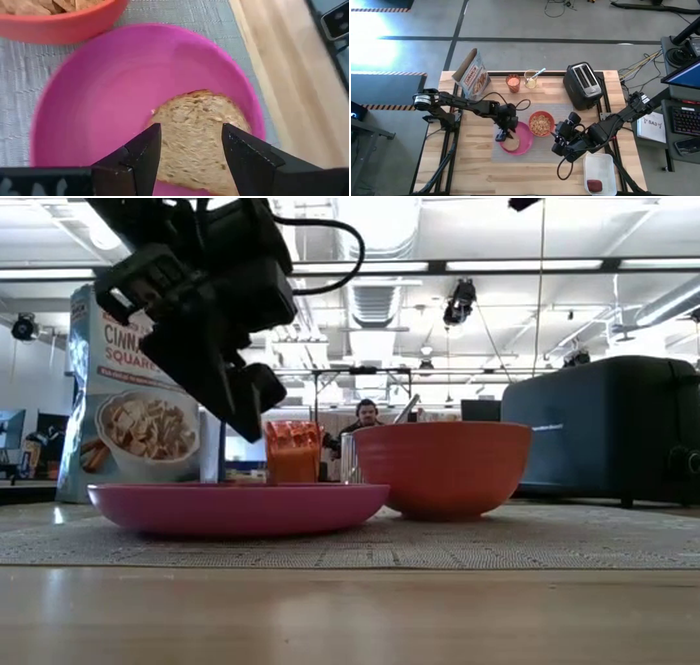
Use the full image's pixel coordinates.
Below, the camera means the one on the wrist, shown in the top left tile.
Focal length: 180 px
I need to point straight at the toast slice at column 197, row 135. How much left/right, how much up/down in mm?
8mm right, then 27mm down

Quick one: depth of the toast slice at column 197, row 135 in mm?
154mm

